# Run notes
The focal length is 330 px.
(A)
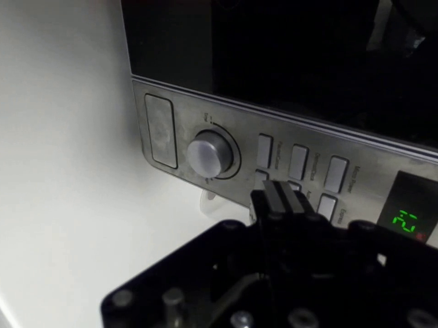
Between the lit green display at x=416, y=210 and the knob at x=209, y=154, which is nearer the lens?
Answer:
The lit green display.
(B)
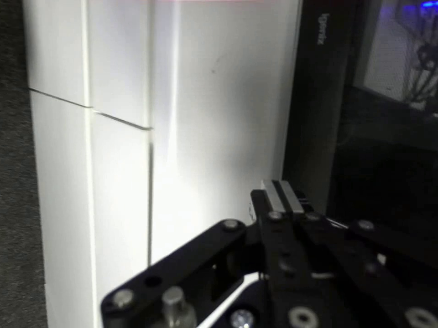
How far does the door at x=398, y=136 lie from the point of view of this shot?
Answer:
Approximately 25.1 cm.
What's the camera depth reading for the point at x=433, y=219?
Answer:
Approximately 23.9 cm.
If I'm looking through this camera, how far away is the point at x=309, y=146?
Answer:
Approximately 32.0 cm.
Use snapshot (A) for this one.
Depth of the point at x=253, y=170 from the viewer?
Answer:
Approximately 20.5 cm.
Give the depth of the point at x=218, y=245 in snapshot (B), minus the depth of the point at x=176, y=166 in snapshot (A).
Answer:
-14.0 cm.
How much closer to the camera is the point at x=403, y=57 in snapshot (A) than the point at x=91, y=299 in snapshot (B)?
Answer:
37.4 cm.
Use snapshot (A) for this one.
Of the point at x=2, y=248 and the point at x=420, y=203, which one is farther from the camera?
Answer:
The point at x=2, y=248.
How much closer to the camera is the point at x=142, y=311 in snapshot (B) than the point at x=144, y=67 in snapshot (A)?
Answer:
13.8 cm.
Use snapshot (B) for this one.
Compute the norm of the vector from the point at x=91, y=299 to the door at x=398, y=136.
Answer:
Approximately 47.1 cm.
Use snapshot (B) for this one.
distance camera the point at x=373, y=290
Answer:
Approximately 8.6 cm.
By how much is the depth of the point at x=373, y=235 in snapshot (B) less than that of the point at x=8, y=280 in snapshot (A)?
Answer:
9.6 cm.
